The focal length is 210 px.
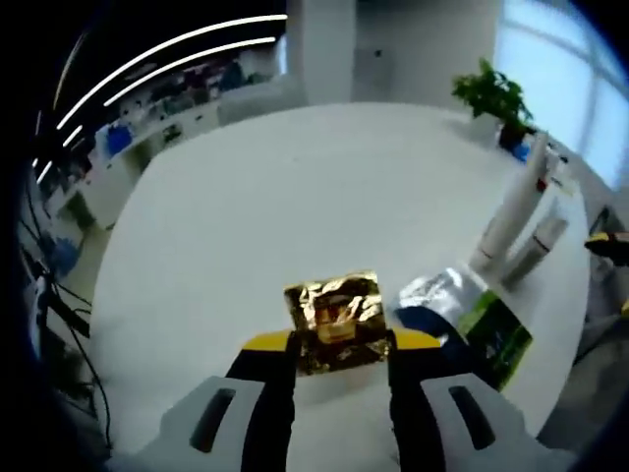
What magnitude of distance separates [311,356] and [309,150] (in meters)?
0.43

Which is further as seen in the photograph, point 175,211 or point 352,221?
point 175,211

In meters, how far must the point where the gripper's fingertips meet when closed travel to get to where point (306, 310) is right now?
0.02

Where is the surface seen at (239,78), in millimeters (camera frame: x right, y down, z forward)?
(-1616, -2778, 2438)

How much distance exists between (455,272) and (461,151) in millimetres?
472

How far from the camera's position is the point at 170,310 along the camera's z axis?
0.586 feet

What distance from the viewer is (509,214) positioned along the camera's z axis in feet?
0.48

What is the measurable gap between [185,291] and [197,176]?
0.32 meters

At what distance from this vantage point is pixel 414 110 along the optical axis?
0.87 metres

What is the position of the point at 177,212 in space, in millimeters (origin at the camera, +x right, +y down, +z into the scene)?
(-287, -53, 299)

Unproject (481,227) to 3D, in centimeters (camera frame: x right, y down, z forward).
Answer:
(23.1, -2.3, 27.0)

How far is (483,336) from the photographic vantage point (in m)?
0.16

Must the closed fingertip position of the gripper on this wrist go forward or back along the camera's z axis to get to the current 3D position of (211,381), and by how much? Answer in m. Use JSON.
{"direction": "back", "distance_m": 0.071}

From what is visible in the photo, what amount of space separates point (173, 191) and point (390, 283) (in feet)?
1.55

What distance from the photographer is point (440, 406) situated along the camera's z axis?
0.137ft

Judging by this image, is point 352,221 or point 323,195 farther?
point 323,195

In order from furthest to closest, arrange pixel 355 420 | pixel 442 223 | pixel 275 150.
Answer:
pixel 275 150, pixel 442 223, pixel 355 420

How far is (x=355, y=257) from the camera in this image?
0.23 meters

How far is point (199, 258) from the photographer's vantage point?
23.2 cm

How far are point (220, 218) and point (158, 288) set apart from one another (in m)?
0.14

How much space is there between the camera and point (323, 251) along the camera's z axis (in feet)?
0.79

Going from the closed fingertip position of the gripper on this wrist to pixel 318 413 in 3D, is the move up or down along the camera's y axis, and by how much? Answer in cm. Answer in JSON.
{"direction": "down", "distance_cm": 8.8}

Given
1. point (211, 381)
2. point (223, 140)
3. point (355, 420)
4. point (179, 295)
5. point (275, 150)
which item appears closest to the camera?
point (211, 381)

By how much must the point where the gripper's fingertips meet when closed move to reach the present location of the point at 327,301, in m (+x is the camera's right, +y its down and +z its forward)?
(-0.002, -0.012, 0.007)

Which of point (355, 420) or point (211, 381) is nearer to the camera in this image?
point (211, 381)

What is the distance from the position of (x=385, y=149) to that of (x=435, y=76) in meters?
2.27

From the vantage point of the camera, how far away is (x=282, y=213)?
287mm
